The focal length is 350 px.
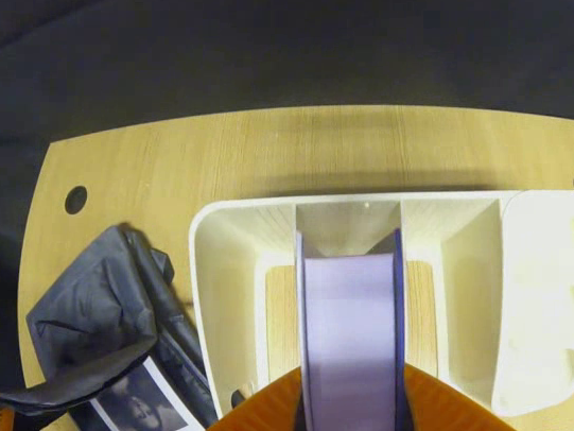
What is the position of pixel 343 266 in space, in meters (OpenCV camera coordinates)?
(0.016, 0.017, 0.095)

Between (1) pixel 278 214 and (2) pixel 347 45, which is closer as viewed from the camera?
(1) pixel 278 214

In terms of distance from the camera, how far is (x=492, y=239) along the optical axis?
24.8 cm

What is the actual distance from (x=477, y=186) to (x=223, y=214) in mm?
344

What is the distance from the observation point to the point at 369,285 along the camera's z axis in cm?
9.3

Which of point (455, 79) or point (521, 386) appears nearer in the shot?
point (521, 386)

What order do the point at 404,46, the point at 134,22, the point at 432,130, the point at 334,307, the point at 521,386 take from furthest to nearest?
the point at 432,130 → the point at 404,46 → the point at 134,22 → the point at 521,386 → the point at 334,307

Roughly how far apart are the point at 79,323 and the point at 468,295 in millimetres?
509

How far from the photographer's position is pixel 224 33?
318 millimetres

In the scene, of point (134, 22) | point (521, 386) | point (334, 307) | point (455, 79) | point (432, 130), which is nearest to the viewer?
point (334, 307)

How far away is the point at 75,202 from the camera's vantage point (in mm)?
568

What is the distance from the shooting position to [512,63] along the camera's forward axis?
0.317 meters

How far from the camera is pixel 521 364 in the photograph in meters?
0.214

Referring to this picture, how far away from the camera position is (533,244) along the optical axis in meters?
0.228

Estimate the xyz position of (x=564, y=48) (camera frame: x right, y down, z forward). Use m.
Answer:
(0.319, -0.241, 0.258)

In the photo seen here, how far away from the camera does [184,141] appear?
0.546 meters

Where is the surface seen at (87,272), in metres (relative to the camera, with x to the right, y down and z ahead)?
(-0.310, 0.092, 0.452)

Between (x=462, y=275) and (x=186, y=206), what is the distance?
15.63 inches

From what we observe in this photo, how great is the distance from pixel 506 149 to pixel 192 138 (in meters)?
0.499

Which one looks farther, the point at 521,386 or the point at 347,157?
the point at 347,157

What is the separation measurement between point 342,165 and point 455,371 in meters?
0.344

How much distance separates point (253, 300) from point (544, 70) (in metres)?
0.521

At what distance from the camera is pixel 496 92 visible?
394mm
